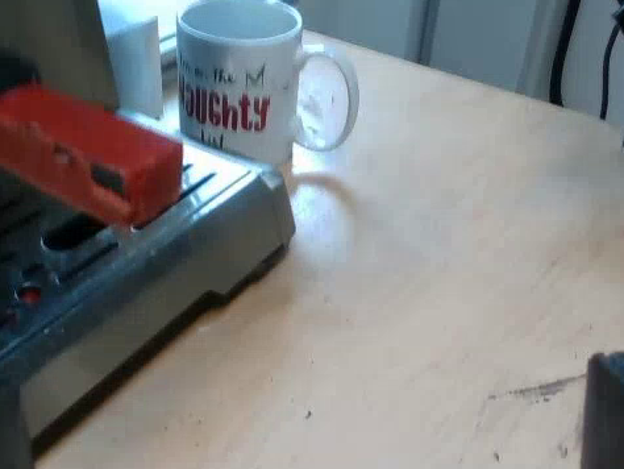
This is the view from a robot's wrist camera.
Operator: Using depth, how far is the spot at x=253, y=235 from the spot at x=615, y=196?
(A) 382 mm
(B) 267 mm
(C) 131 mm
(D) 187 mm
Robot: B
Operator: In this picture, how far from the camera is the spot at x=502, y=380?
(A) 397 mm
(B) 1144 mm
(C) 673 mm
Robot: A
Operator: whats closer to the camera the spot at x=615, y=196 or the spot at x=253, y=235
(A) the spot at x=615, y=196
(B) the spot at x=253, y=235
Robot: B
